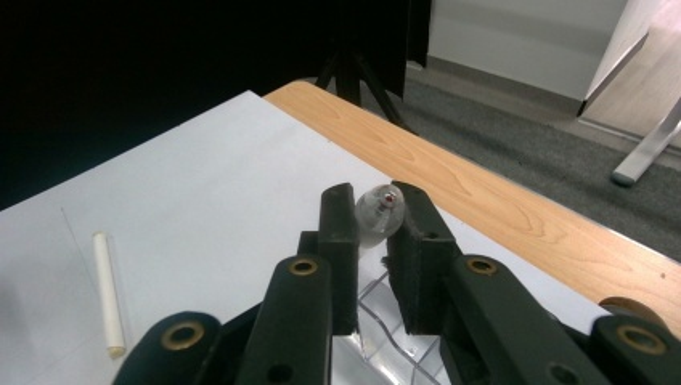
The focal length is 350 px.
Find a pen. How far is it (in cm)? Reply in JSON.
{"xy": [378, 214], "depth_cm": 8.6}
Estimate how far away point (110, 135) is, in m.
0.884
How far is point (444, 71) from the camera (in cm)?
182.0
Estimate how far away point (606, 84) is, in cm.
158.6
